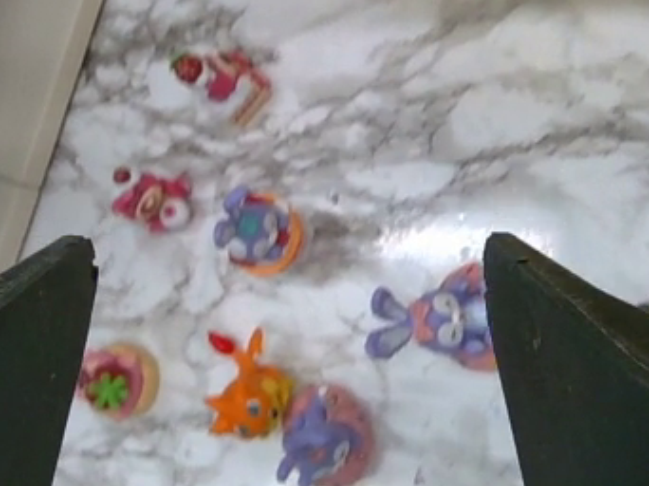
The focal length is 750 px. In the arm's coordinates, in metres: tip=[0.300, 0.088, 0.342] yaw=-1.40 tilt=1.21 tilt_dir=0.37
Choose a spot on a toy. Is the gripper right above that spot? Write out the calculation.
Toy: pixel (249, 409)
Spot straight below the gripper: (569, 324)
Gap right in the picture: about -0.181 m
Gap up in the picture: about -0.046 m
Picture right, in the arm's axes = (cos(yaw), sin(yaw)) = (cos(-1.40), sin(-1.40)) = (0.170, -0.985)
Picture up, in the arm's axes = (-sin(yaw), cos(yaw)) = (0.985, 0.170)
Move = gap right * picture right + gap up * picture up = -0.181 * (0.170, -0.985) + (-0.046) * (0.985, 0.170) = (-0.076, 0.170) m
Target = tip + move = (0.300, 0.088) + (-0.076, 0.170) = (0.224, 0.258) m
Distance to move = sqrt((-0.076)^2 + 0.170^2) = 0.186 m
Lined up (within 0.02 m)? 0.186 >= 0.02, so no
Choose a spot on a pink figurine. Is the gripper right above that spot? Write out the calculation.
Pink figurine: pixel (152, 200)
Spot straight below the gripper: (569, 324)
Gap right in the picture: about -0.273 m
Gap up in the picture: about 0.095 m
Picture right, in the arm's axes = (cos(yaw), sin(yaw)) = (cos(-1.40), sin(-1.40)) = (0.170, -0.985)
Picture up, in the arm's axes = (-sin(yaw), cos(yaw)) = (0.985, 0.170)
Move = gap right * picture right + gap up * picture up = -0.273 * (0.170, -0.985) + 0.095 * (0.985, 0.170) = (0.047, 0.285) m
Target = tip + move = (0.300, 0.088) + (0.047, 0.285) = (0.347, 0.373) m
Distance to move = sqrt(0.047^2 + 0.285^2) = 0.289 m
Lined up (within 0.02 m)? 0.289 >= 0.02, so no
